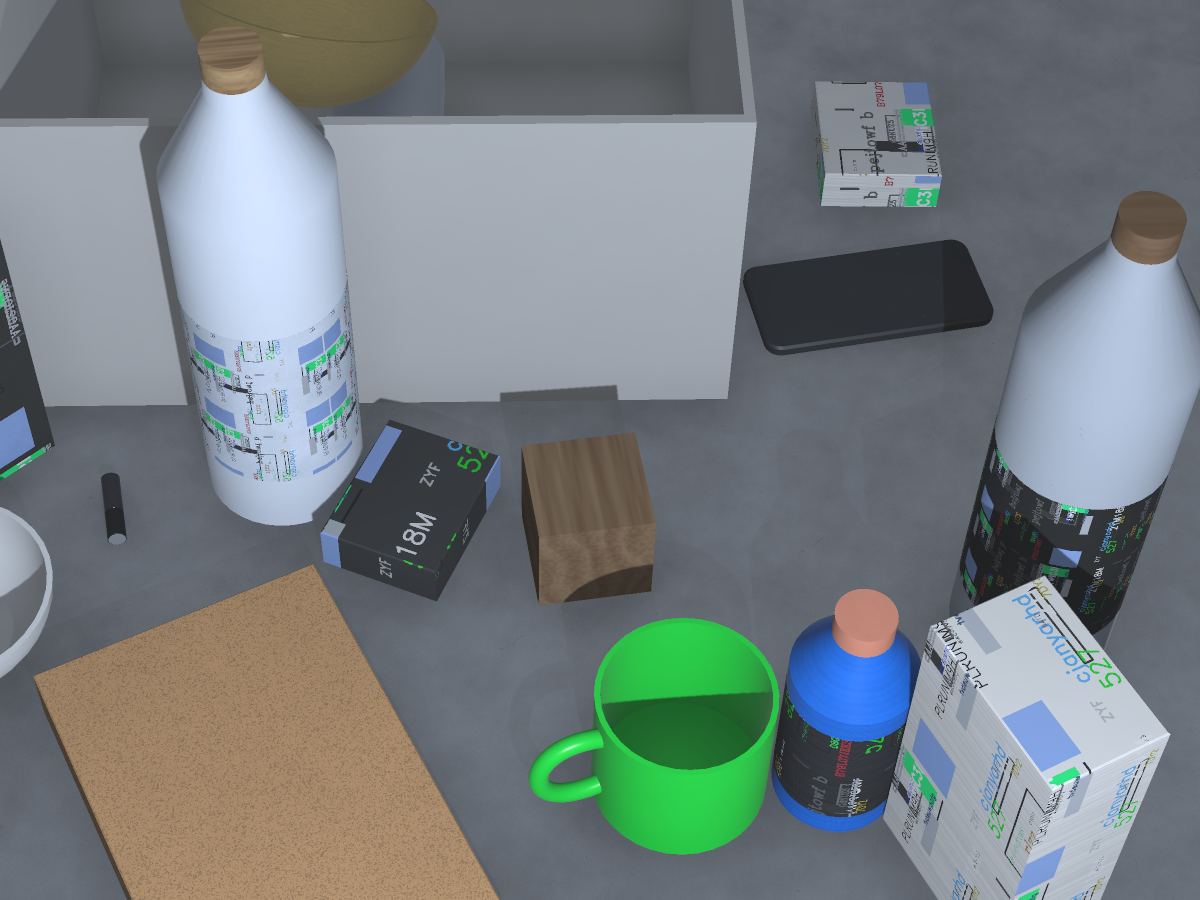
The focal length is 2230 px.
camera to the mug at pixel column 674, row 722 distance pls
117.1 centimetres
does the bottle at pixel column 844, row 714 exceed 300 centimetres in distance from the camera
no
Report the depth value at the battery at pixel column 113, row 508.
124.2 centimetres
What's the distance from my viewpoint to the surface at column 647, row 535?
118.6 centimetres
